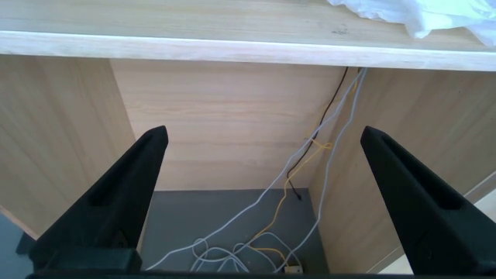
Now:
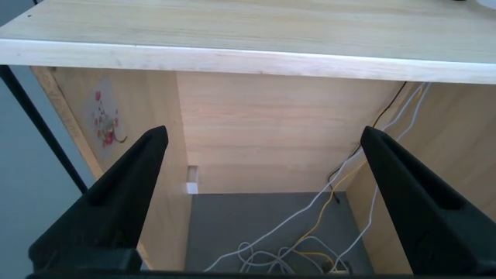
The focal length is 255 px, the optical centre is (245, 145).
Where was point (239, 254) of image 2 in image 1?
[192, 250]
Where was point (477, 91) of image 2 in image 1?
[398, 83]
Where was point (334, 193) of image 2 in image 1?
[294, 189]
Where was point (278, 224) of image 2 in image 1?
[236, 220]
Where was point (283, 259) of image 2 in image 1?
[236, 255]
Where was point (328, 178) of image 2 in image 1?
[287, 174]
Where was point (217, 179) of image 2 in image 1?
[175, 175]
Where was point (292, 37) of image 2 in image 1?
[21, 16]
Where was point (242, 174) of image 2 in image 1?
[199, 170]
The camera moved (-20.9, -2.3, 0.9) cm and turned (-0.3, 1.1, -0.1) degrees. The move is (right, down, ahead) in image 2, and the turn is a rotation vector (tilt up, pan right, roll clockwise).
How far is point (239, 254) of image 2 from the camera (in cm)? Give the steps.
In image 1: (192, 250)
Lens distortion: small
With the camera's turn undone = (192, 250) rotated by (0.3, -1.1, 0.1) degrees = (187, 249)
Shift in x = 187 − 239 = -52 px
Pixels from centre = 187 − 245 = -58 px
Depth = (focal length × move right − pixels from centre × move ahead) / shift = (255 × (-20.9) − (-58) × 0.9) / (-52) = (-5329.5 − (-52.2)) / (-52) = -5277.3 / (-52) = 101.5 cm
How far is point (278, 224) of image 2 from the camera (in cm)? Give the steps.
In image 1: (236, 220)
Lens distortion: small
With the camera's turn undone = (236, 220) rotated by (0.3, -1.1, 0.1) degrees = (231, 219)
Shift in x = 231 − 278 = -47 px
Pixels from centre = 231 − 245 = -14 px
Depth = (focal length × move right − pixels from centre × move ahead) / shift = (255 × (-20.9) − (-14) × 0.9) / (-47) = (-5329.5 − (-12.6)) / (-47) = -5316.9 / (-47) = 113.1 cm
